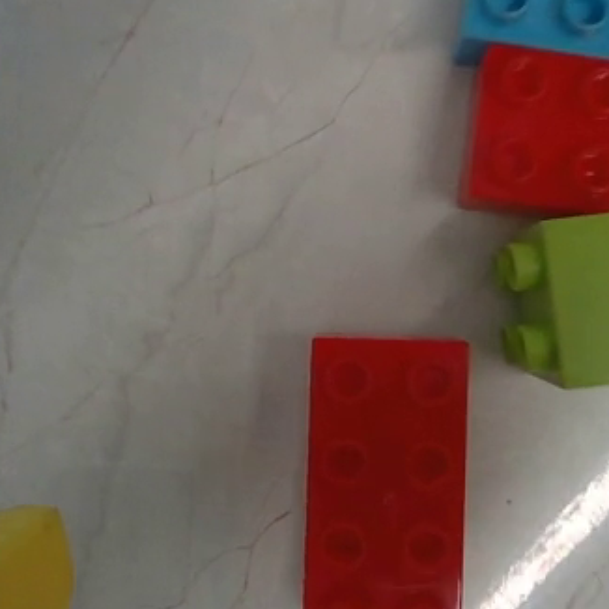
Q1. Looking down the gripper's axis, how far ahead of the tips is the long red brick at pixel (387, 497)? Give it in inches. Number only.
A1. 1.7

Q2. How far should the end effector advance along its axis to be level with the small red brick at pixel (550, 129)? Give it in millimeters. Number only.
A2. 77

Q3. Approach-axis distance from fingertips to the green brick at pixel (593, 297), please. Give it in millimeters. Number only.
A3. 50

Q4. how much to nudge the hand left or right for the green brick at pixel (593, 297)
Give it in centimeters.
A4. 4.1 right

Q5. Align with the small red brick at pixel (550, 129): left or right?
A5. right

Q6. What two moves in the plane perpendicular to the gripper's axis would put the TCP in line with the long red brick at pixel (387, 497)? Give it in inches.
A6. 0.2 right and 1.3 down

